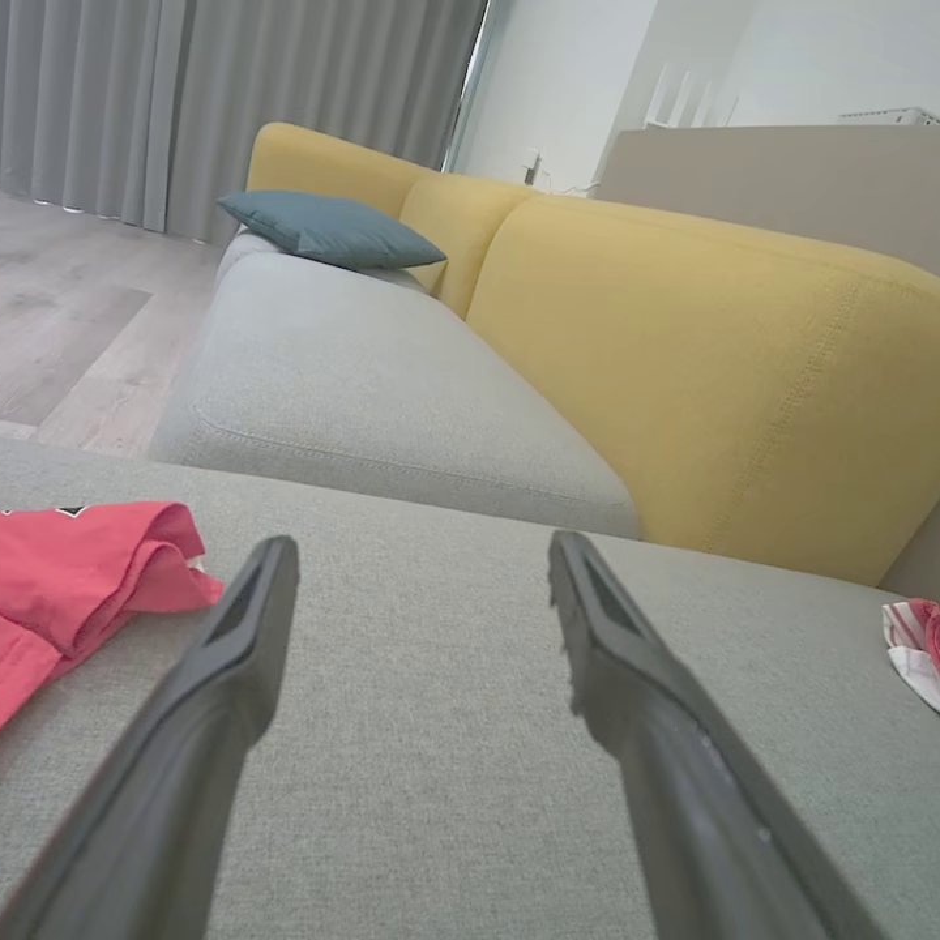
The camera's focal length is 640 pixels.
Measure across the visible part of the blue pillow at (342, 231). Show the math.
True span ≈ 65.6 cm
Endpoints: (218, 201), (444, 257)
Apparent span = √((444 - 218)² + (257 - 201)²) = 233 px
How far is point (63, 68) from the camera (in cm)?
297.4
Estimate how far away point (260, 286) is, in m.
1.134
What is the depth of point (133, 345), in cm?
172.4
